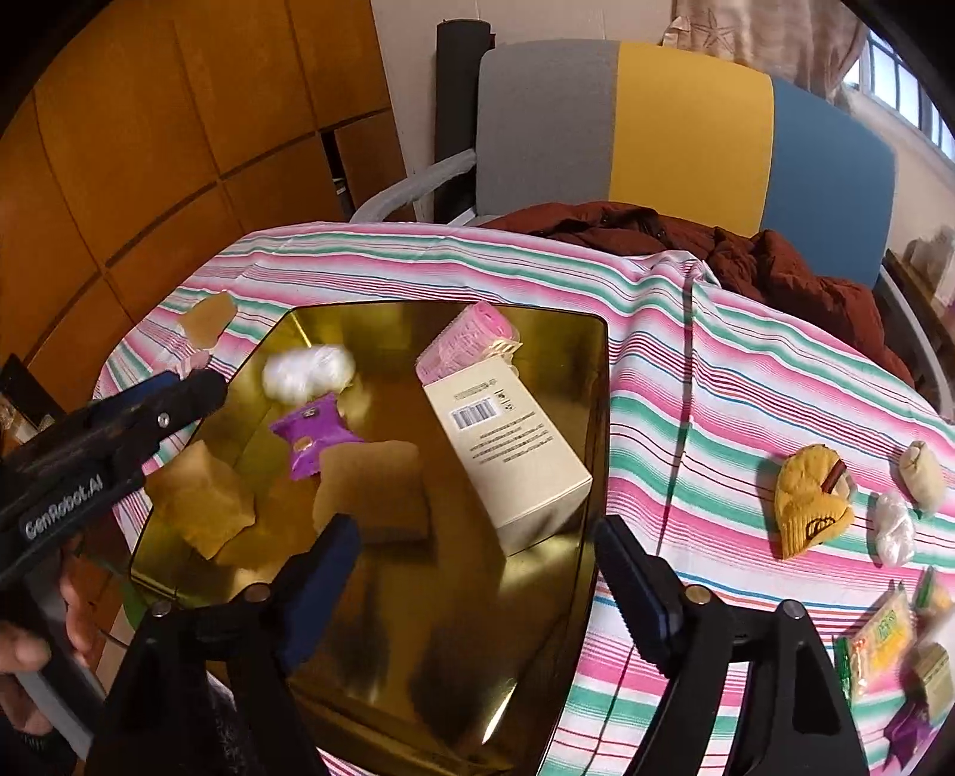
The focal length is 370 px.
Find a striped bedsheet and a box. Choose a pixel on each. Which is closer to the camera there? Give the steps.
Striped bedsheet: pixel (721, 384), depth ≈ 26.0 cm
Box: pixel (525, 473), depth ≈ 17.4 cm
Comparison: 17.4 < 26.0
Closer: box
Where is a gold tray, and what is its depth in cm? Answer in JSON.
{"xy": [442, 664], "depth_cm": 17.1}
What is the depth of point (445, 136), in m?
0.984
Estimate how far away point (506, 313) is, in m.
0.267
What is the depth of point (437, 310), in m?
0.281
